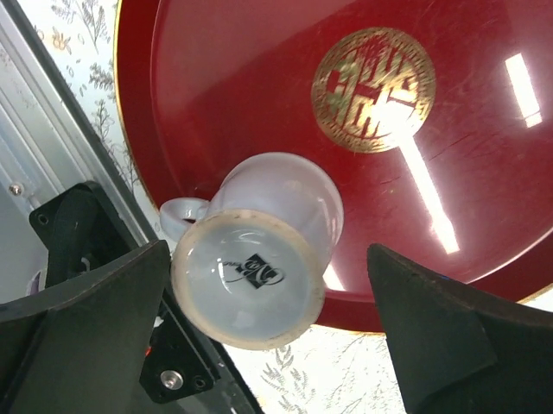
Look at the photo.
[request] To drag a cursor across this photo from the handle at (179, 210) to the gold emblem, which way would you move the mouse, left or right?
[reply] right
[request] Suppose a sheet of paper hides the photo's left half. Would most of the gold emblem be hidden?
[reply] no
[request] Hit the handle sideways toward the nearest side edge of the frame. Which way is that, right or left?
[reply] left
[request] Turn the image upside down: which of the gold emblem or the handle would now appear lower?
[reply] the gold emblem
